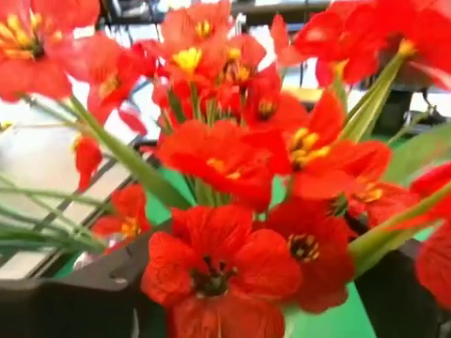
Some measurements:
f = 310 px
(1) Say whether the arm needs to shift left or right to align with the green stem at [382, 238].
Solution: Confirmed: right.
